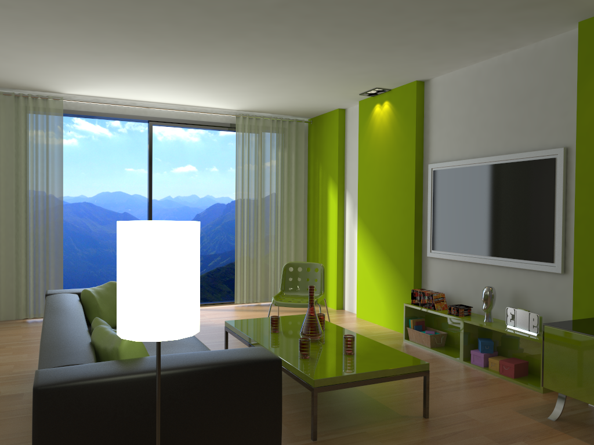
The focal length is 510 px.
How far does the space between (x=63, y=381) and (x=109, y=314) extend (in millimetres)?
2034

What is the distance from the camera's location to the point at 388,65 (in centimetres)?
473

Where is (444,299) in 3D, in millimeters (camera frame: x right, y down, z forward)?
(1382, 728, 4836)

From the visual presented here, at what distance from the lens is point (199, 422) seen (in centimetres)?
215

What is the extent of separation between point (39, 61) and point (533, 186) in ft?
14.5

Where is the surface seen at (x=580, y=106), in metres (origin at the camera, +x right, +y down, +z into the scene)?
(1.99, -0.81, 3.60)

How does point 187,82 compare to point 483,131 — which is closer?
point 483,131

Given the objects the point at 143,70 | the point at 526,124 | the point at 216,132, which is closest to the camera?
the point at 526,124

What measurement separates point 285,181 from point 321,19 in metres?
3.73

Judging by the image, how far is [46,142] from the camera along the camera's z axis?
5962mm

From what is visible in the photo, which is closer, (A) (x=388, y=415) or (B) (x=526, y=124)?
(A) (x=388, y=415)

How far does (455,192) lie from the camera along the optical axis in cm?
483

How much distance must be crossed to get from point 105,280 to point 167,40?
9.29 m

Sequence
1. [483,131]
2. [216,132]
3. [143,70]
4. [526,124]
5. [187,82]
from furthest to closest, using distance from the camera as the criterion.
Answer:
1. [216,132]
2. [187,82]
3. [143,70]
4. [483,131]
5. [526,124]

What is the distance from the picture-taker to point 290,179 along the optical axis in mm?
7290

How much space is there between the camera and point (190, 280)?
5.80 feet

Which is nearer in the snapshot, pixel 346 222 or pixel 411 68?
pixel 411 68

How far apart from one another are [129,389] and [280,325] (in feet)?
7.37

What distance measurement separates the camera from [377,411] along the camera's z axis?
3307 mm

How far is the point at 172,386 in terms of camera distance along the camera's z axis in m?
2.11

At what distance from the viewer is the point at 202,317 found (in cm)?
617

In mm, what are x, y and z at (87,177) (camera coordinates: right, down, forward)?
(-4882, -1060, 11977)

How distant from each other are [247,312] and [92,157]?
739cm
